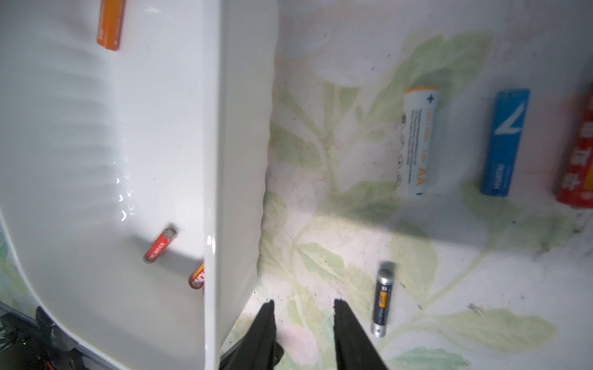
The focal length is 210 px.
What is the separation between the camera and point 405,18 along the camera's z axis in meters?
0.096

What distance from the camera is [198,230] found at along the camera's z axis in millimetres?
167

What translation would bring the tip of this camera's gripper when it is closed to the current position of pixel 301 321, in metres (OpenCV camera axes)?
(0.002, 0.044, 0.066)

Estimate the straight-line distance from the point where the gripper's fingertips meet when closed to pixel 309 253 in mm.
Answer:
50

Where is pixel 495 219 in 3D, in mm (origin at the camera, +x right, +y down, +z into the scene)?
(99, 14, 104)

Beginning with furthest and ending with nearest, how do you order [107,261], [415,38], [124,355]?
1. [107,261]
2. [124,355]
3. [415,38]

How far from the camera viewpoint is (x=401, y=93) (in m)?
0.104

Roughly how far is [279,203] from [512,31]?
135 millimetres

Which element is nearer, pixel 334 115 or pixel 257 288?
pixel 334 115

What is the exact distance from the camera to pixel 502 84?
9.1 cm

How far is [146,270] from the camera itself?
0.570 feet

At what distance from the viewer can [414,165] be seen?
0.326 feet

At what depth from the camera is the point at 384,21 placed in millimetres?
99

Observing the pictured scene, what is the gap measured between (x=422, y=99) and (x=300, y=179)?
74 millimetres

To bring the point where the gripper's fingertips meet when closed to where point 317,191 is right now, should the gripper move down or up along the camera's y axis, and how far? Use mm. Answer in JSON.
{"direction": "up", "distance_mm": 50}

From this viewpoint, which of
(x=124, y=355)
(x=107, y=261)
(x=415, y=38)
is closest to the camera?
(x=415, y=38)

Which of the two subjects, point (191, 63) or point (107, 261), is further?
point (107, 261)

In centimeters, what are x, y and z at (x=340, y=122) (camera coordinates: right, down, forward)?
(2.4, -3.5, 11.6)

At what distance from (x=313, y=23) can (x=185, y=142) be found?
10.9 cm

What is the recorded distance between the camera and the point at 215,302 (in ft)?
0.278

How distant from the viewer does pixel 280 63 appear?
118 mm

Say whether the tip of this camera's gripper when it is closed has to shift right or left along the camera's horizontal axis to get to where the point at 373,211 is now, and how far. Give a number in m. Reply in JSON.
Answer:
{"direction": "right", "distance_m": 0.044}

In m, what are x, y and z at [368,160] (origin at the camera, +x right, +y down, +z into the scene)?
(0.039, -0.016, 0.116)

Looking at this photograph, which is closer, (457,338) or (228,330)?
(228,330)

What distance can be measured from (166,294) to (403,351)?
0.176m

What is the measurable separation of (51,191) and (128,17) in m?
0.122

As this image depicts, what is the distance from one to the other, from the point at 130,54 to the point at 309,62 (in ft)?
0.424
